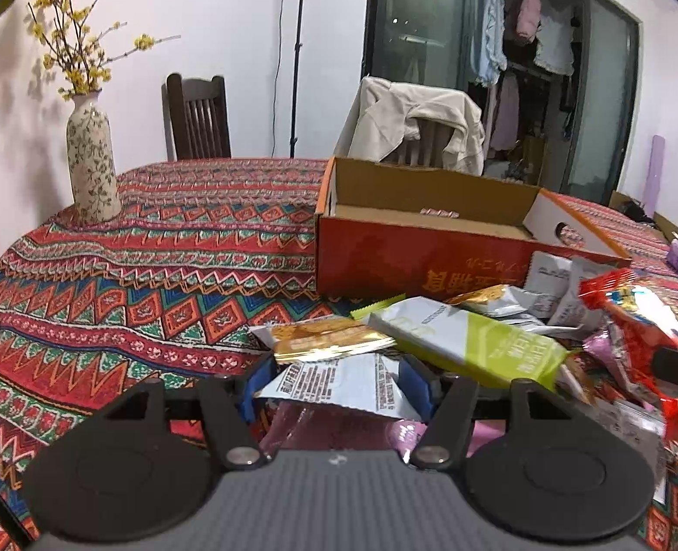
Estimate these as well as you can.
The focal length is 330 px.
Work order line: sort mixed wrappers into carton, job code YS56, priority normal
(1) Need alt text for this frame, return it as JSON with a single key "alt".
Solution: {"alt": "Robot gripper over a pile of snack packets beside an open red box on a patterned tablecloth"}
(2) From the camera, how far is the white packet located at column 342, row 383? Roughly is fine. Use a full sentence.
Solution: Seen from the camera, the white packet located at column 342, row 383 lies at a depth of 13 centimeters.
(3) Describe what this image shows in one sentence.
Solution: A gripper reaches over a table with a red patterned cloth, where a pile of snack packets and wrappers lies in front of an open red cardboard box, with a flower vase, chairs and a wardrobe of clothes behind.
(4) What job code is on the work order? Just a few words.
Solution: Job code YS56
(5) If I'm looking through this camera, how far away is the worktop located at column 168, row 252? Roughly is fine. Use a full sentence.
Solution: From the lens, the worktop located at column 168, row 252 is about 31 centimeters away.
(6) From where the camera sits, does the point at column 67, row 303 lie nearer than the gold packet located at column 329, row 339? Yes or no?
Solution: no
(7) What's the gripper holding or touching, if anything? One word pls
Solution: Packet
